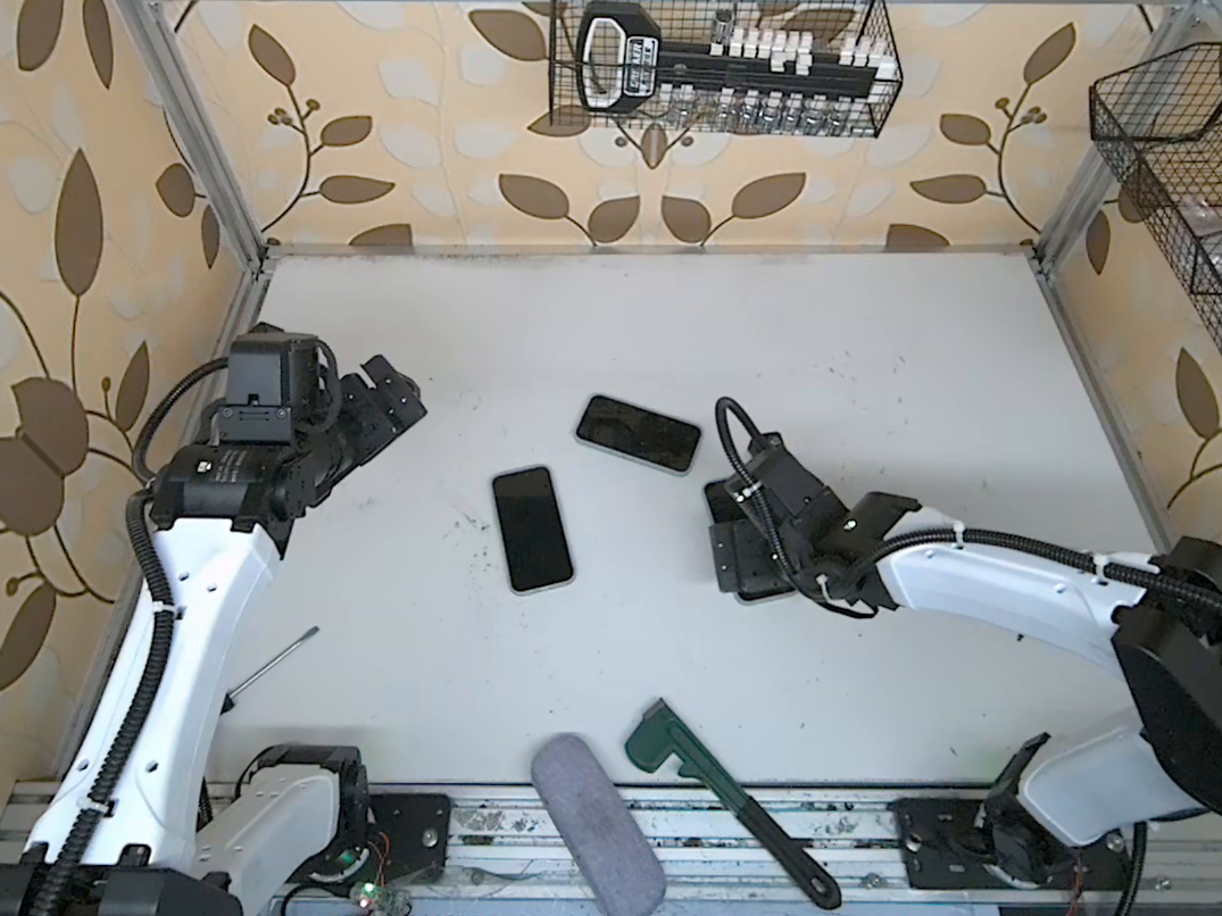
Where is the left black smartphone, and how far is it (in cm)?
(537, 554), 92.5 cm
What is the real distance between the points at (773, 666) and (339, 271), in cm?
79.1
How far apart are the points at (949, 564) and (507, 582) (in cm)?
49.1
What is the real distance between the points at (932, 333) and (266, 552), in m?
0.909
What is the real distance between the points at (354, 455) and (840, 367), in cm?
66.7
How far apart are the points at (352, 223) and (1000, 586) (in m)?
0.993
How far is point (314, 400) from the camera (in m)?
0.608
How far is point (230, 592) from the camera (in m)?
0.473
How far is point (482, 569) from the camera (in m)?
0.927
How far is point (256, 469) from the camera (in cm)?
52.1
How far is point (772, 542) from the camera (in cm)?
69.3
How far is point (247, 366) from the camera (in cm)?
56.8
